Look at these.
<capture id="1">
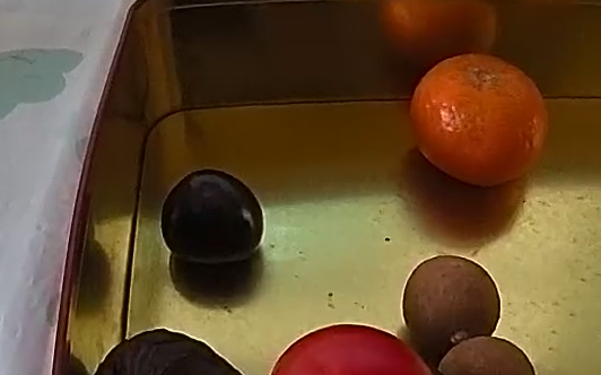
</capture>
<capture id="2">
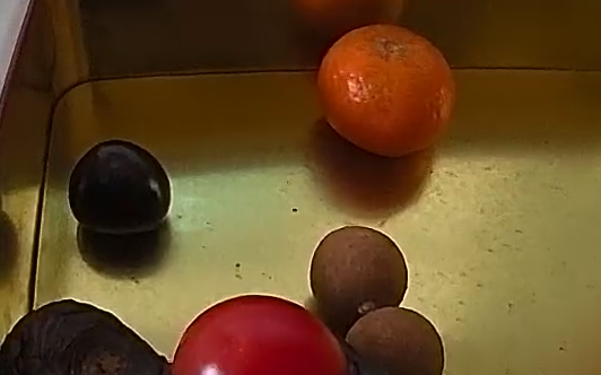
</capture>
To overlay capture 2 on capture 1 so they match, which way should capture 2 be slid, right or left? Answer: Right
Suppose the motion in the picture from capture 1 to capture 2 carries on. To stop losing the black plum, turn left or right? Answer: Left
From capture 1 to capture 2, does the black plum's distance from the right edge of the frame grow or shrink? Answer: Grow
